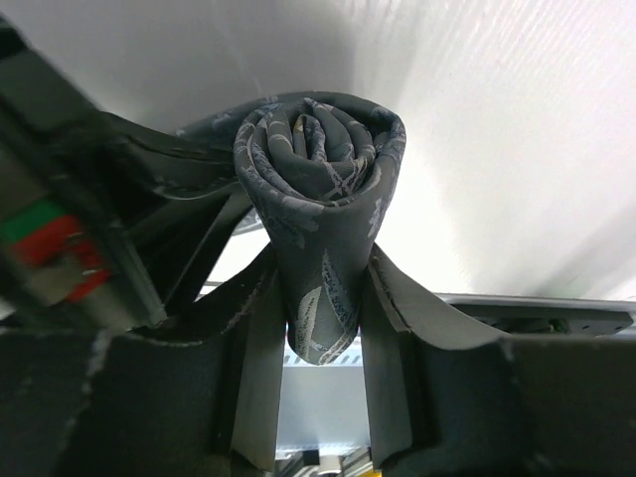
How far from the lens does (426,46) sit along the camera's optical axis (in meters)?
0.163

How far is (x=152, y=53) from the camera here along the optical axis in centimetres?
15.2

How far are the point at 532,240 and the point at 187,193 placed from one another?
21.5 cm

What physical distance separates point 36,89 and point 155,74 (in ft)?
0.285

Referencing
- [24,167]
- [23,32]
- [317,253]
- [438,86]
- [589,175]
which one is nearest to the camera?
[24,167]

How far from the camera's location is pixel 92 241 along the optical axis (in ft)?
0.262

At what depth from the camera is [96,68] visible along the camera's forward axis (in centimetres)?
15.3

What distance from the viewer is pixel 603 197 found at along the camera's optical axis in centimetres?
23.3

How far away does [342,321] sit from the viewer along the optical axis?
0.128 meters

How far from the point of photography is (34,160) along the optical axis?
0.071m

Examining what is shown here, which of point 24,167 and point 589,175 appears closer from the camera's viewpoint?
point 24,167

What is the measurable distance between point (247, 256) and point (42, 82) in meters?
0.153

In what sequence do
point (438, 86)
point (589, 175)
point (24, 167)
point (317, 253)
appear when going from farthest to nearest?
point (589, 175)
point (438, 86)
point (317, 253)
point (24, 167)

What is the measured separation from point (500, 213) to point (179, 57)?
0.184m

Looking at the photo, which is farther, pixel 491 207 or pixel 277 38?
pixel 491 207

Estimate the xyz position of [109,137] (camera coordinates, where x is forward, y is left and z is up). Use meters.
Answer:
(0.083, 0.045, 0.023)

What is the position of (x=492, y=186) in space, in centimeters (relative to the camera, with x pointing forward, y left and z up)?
(21.7, -9.1, 3.3)

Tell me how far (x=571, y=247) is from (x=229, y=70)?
23.5 cm

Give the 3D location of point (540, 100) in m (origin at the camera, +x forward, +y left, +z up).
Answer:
(0.185, -0.100, 0.068)

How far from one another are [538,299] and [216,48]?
26.8 cm

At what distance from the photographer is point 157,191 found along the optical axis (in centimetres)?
10.8

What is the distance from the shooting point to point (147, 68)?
156mm
